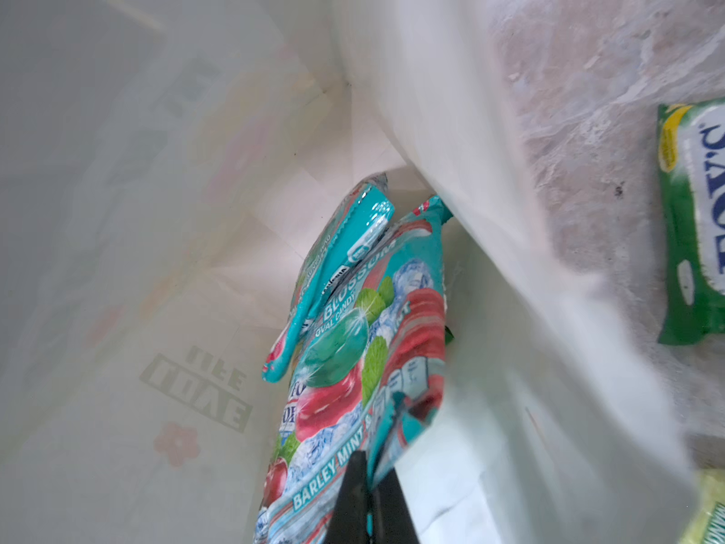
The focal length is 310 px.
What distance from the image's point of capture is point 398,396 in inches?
3.16

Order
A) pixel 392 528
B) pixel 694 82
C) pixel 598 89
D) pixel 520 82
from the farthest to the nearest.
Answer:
pixel 520 82
pixel 598 89
pixel 694 82
pixel 392 528

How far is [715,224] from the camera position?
15.2cm

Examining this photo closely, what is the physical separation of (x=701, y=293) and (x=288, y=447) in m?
0.217

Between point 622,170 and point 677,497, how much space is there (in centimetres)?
18.1

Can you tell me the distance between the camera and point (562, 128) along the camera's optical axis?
0.770ft

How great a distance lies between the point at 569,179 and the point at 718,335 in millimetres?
121

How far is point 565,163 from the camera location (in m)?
0.227

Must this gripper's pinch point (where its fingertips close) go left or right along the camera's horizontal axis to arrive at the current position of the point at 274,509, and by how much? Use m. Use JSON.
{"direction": "left", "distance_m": 0.039}

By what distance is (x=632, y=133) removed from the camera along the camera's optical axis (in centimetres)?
20.9

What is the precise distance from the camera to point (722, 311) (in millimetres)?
144

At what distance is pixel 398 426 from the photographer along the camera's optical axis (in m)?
0.076

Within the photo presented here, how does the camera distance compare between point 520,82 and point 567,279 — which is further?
point 520,82

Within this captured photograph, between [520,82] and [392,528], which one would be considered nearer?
[392,528]

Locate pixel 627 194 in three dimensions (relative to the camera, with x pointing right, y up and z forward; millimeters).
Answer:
(175, 47, 201)

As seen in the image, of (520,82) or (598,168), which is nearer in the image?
(598,168)

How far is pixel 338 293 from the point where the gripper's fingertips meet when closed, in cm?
8.7

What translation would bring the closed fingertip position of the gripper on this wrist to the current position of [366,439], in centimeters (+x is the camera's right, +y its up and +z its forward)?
(0.0, 1.0, -0.2)

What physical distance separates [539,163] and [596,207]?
52 mm

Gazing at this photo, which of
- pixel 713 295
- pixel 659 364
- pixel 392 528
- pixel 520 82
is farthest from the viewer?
pixel 520 82

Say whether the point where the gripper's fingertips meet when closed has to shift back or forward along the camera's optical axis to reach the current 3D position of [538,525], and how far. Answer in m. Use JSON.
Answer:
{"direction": "forward", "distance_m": 0.080}

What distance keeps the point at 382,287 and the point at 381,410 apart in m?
0.052

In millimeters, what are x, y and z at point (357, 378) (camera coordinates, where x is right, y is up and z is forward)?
(-2, -39, 116)

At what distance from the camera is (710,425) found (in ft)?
0.507

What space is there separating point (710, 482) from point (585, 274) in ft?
0.373

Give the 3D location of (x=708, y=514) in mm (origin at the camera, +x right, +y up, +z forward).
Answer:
(158, -102, 128)

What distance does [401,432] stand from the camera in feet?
0.248
